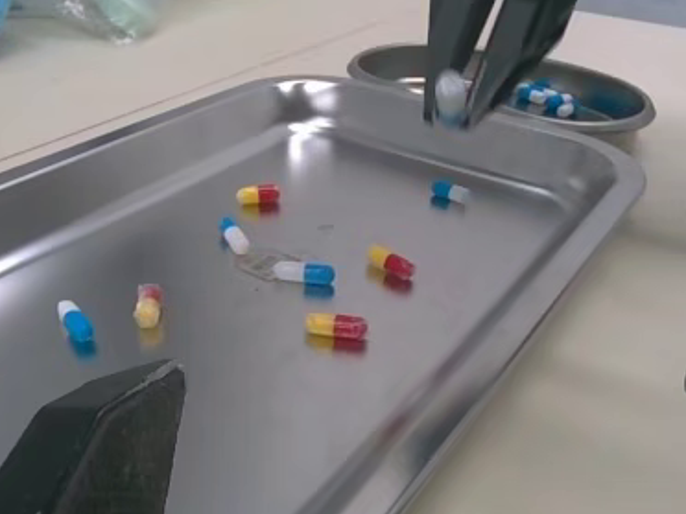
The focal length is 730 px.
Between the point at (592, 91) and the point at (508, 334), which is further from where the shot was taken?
point at (592, 91)
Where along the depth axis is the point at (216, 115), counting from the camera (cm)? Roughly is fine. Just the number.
37
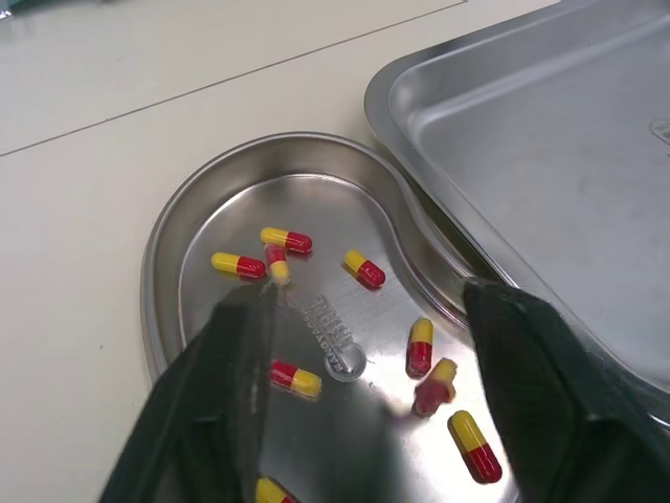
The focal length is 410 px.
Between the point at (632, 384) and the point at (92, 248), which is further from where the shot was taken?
point at (92, 248)
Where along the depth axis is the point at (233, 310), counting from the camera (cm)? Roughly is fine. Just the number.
8
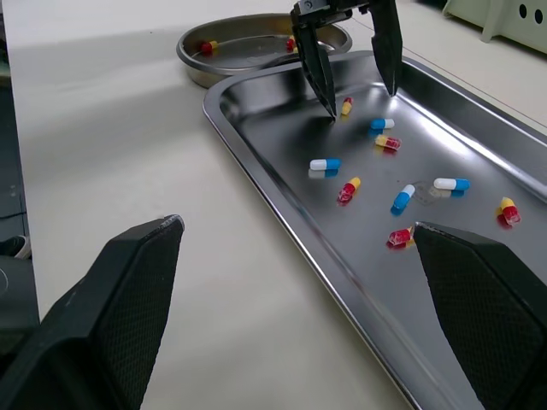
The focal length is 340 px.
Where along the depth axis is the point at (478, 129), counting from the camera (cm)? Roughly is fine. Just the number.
26
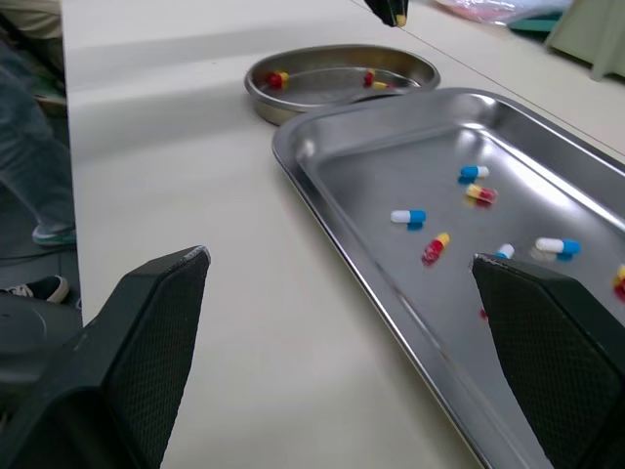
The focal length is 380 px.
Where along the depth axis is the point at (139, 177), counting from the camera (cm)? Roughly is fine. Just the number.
25
